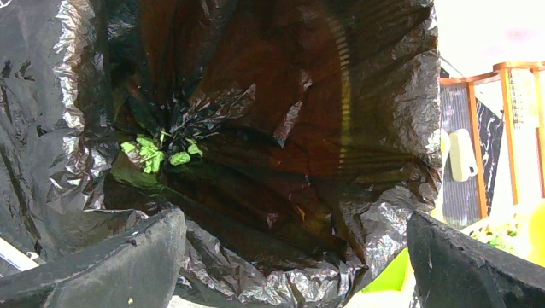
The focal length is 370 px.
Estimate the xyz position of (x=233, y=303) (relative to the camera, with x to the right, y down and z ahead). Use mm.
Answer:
(-18, 72, 175)

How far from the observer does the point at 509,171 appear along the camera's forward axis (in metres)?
0.664

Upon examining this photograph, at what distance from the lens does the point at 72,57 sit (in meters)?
0.152

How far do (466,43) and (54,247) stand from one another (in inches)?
31.62

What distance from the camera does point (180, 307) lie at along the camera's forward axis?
18.27 inches

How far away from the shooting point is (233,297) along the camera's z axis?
173 millimetres

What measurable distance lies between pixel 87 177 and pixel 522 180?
72.9 centimetres

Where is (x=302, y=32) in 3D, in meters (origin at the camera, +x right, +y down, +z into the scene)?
(0.030, -0.117, 0.360)

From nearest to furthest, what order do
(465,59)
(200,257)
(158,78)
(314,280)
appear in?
(200,257) < (314,280) < (158,78) < (465,59)

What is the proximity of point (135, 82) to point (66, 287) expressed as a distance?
31.3 cm

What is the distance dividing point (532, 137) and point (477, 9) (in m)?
0.264

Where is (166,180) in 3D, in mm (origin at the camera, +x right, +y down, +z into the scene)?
(-123, 31, 442)

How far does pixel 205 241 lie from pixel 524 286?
5.85 inches

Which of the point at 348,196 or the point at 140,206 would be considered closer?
the point at 140,206

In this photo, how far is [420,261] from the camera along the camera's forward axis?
0.124 metres

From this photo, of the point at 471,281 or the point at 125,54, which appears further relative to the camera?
the point at 125,54

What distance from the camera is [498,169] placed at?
0.873m

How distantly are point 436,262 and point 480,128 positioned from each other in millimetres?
861

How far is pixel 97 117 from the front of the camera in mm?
169

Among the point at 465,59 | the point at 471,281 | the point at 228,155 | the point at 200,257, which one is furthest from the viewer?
the point at 465,59

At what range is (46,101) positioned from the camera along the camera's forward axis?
0.152 meters

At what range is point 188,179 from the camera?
0.435 meters

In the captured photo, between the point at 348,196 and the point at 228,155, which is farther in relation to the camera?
the point at 228,155
